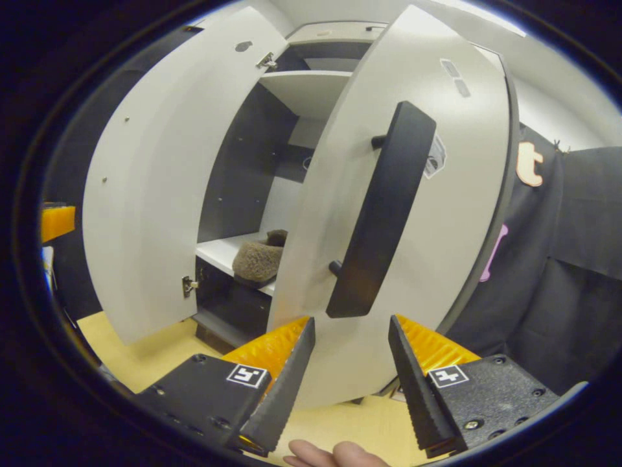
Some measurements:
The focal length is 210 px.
Prompt: Say how far point x=242, y=183 is from point x=234, y=269. (in millimetres) Answer in JSON.
Response: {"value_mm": 278}

Prompt: How far does point x=260, y=183 sit from point x=206, y=367 in millimetres? Answer in JSON.
Response: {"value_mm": 565}

Prompt: How far does point x=515, y=273 sit from point x=481, y=364 in millimetres? Answer in JSON.
Response: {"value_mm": 967}

Prompt: point x=234, y=269 further than 500 millimeters from cam
Answer in JSON.
Response: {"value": false}

